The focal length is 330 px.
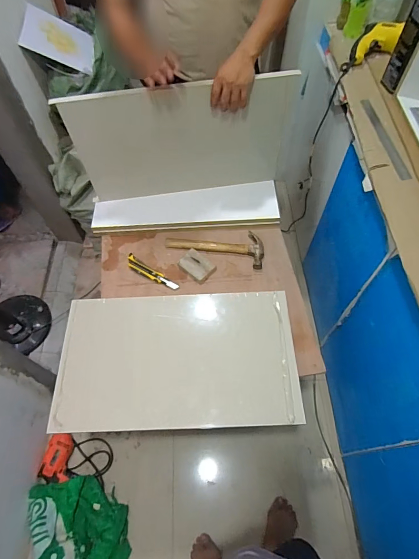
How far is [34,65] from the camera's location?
4.173 ft

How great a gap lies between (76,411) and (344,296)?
910 millimetres

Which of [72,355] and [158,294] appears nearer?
[72,355]

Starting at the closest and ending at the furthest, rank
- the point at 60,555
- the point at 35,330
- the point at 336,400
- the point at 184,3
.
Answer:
the point at 184,3, the point at 60,555, the point at 336,400, the point at 35,330

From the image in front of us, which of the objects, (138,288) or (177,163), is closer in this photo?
(138,288)

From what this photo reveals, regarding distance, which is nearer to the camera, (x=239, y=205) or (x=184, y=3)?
(x=184, y=3)

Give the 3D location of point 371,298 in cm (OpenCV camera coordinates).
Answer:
(47.0, 5.4, 97.0)

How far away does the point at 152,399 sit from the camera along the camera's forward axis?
3.440ft

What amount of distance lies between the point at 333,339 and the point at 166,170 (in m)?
0.885

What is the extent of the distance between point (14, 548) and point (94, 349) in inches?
27.49

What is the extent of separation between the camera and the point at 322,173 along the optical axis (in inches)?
52.70

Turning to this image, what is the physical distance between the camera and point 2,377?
1.026m

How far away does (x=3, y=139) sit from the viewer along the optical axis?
47.20 inches

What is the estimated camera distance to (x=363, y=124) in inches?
36.79

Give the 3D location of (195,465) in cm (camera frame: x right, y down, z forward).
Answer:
(-5.2, 69.3, 124.9)

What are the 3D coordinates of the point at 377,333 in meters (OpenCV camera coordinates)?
(0.471, 0.150, 0.939)

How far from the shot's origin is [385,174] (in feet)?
2.792

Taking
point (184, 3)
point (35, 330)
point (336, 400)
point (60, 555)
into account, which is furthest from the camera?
point (35, 330)

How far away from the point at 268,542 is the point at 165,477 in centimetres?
40.2

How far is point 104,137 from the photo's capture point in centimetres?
103.1

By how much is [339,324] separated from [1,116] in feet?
4.569

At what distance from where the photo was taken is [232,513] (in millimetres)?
1181

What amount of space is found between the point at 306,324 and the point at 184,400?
458 millimetres
